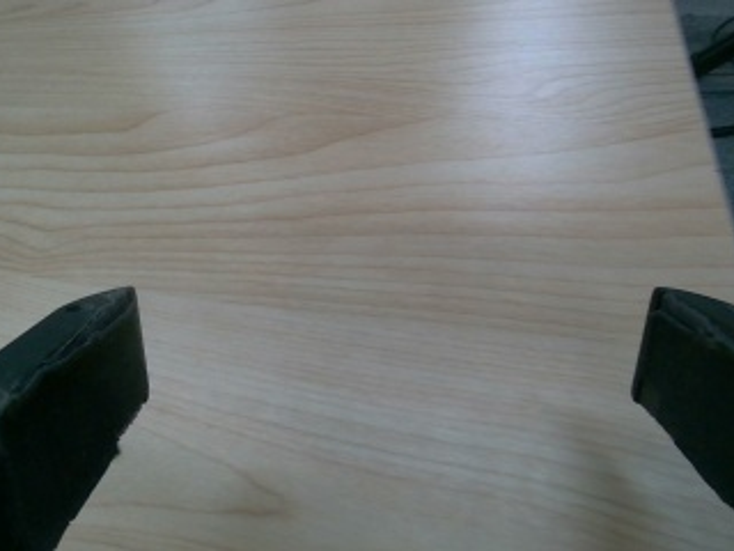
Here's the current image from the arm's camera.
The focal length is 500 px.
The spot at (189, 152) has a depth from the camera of 184 millimetres.
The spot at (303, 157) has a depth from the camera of 175 millimetres.
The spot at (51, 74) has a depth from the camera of 231 millimetres.
